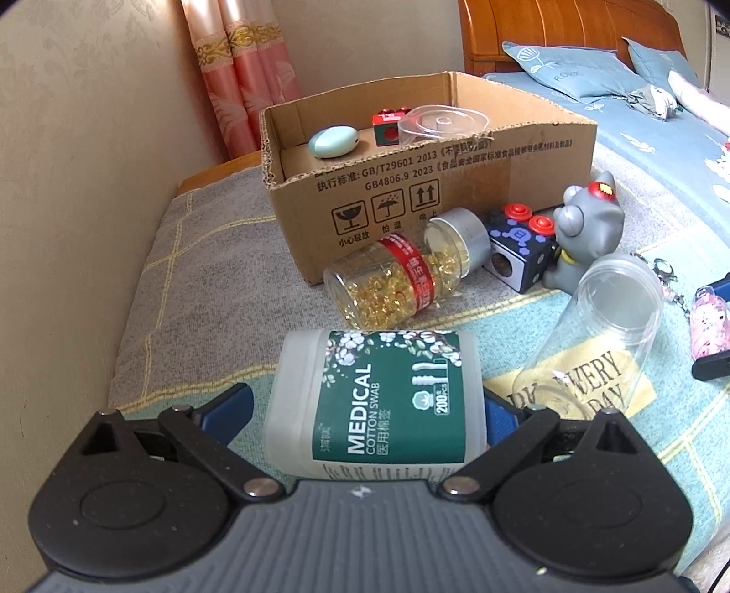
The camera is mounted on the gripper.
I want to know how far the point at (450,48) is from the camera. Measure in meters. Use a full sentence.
The point at (450,48) lies at roughly 1.106 meters from the camera.
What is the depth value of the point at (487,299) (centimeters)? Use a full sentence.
The point at (487,299) appears at a camera distance of 19.6 centimeters.
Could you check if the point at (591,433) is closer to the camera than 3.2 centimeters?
nope
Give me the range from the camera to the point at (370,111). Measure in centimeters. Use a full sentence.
The depth of the point at (370,111) is 37.4 centimeters.
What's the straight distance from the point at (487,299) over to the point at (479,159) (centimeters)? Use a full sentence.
The 3D distance between the point at (487,299) and the point at (479,159) comes to 8.8 centimeters.
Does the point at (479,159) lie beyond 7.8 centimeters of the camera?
yep
